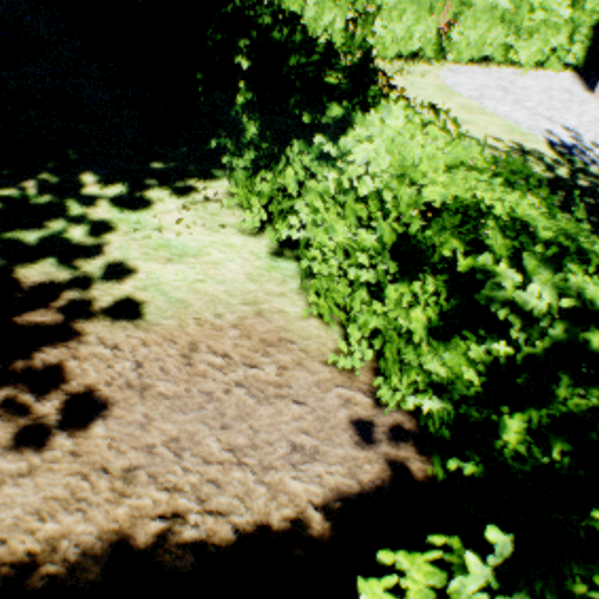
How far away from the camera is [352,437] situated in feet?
19.5

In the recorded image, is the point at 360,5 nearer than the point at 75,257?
No

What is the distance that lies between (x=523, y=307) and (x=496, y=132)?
431 inches

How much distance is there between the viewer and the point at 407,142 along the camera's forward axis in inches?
234

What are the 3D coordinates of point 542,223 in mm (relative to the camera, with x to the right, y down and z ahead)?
(1815, -586, 5144)

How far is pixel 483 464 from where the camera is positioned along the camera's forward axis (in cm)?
512

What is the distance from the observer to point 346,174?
19.9 ft

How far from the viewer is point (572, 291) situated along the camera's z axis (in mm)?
4328

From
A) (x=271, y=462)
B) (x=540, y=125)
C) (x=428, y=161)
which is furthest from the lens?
(x=540, y=125)

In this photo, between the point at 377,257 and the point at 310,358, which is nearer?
the point at 377,257

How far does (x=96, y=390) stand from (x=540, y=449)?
350cm

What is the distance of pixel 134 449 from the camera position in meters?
5.28

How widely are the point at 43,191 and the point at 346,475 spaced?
207 inches

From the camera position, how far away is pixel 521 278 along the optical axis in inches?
183

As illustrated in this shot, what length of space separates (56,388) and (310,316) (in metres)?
2.77

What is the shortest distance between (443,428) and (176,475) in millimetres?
2058

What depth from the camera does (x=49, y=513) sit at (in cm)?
467

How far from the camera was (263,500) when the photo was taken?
17.0 feet

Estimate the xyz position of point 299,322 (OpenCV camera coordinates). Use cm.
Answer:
(-2, 23, 715)

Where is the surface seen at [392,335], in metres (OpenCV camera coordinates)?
(0.76, 0.28, 5.65)

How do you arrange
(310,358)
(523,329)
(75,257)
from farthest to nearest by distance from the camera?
(75,257) → (310,358) → (523,329)

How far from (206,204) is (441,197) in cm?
440

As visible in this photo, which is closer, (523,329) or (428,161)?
(523,329)
